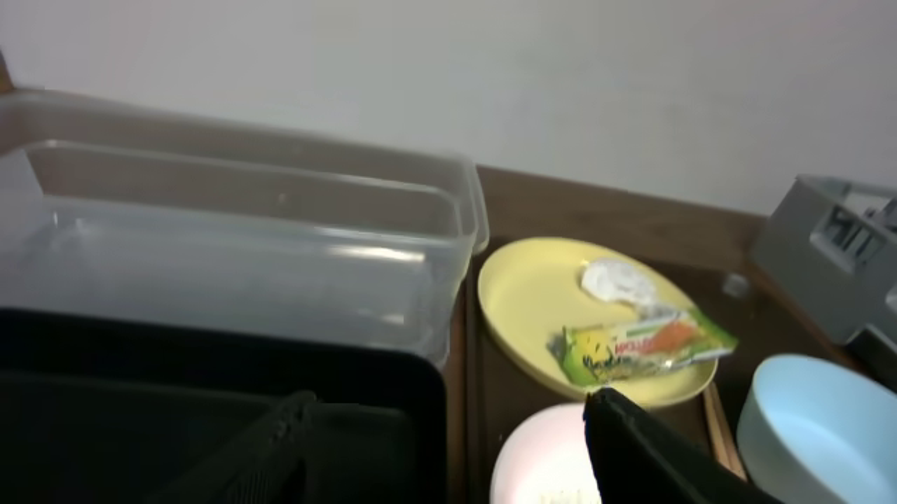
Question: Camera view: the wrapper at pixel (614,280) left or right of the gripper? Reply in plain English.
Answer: The wrapper at pixel (614,280) is positioned to the gripper's right.

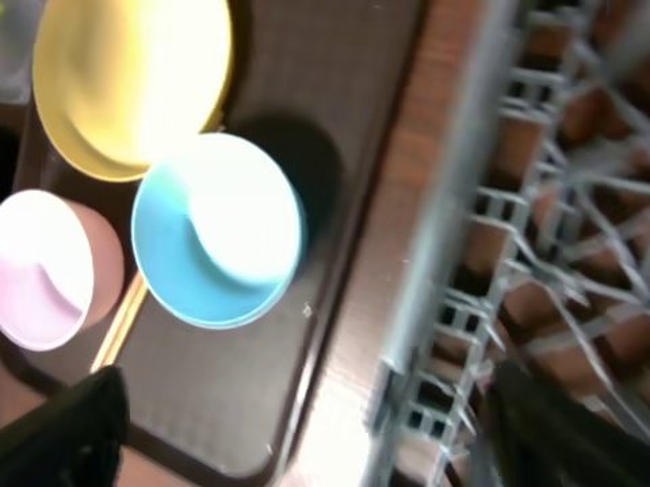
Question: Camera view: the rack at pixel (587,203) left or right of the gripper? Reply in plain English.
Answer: The rack at pixel (587,203) is positioned to the gripper's right.

